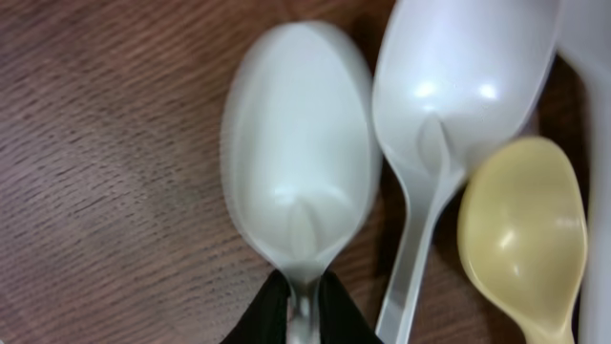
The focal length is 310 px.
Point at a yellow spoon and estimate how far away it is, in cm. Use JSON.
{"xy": [522, 247], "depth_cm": 7.9}
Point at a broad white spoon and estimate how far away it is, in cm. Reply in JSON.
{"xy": [302, 156], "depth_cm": 7.9}
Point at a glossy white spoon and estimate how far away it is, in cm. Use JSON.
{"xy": [584, 43], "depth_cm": 7.4}
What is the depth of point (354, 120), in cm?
7.7
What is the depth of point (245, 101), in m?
0.078
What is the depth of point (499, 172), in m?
0.074
